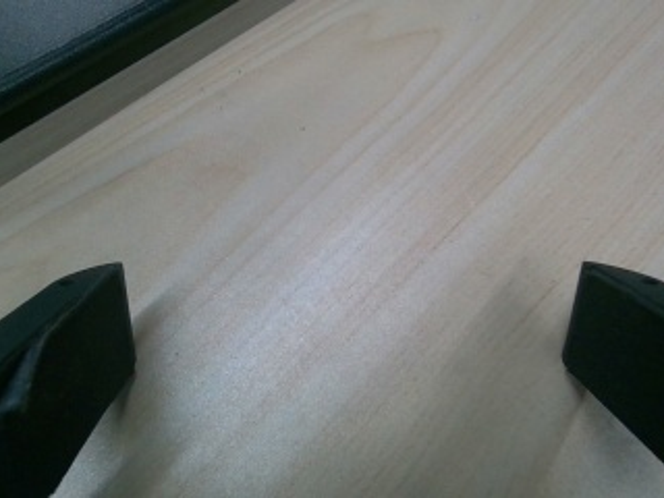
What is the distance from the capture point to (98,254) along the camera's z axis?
97mm

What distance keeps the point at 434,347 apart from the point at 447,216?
0.036 m

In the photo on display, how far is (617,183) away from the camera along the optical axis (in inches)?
5.00

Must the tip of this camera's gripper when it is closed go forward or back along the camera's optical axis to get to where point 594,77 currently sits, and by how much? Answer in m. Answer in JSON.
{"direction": "forward", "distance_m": 0.033}

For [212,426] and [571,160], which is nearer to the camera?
[212,426]

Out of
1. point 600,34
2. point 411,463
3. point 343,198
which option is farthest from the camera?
point 600,34

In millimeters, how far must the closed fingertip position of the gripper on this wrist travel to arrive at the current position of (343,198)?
22

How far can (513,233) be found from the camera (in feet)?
0.386

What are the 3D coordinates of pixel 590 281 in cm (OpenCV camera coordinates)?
(4.5, 0.6, 8.2)

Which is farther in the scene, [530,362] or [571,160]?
[571,160]

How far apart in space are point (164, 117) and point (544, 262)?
11.4cm

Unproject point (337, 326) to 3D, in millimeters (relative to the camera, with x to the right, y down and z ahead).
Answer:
(1, 18, 103)

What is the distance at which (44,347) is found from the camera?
5.8 centimetres

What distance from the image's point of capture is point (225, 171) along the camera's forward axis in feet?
0.409

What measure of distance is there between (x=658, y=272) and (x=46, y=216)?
14.8cm

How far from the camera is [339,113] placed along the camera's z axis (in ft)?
0.446

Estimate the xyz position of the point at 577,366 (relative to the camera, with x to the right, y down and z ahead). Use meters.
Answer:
(0.047, 0.022, 0.088)

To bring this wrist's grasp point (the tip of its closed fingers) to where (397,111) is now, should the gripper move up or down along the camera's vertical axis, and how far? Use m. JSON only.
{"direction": "up", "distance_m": 0.049}

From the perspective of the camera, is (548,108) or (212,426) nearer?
(212,426)

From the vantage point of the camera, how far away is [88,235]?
9.9 cm

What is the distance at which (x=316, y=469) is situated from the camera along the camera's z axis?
0.089 m

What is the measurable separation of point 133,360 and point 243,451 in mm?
29

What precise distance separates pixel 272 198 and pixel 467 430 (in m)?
0.072

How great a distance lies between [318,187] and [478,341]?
0.056m

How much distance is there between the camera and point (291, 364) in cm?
9.9

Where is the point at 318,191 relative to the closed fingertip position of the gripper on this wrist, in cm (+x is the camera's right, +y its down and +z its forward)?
(-0.6, -2.3, 0.8)

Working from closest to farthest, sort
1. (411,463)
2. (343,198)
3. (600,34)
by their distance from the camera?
(411,463)
(343,198)
(600,34)
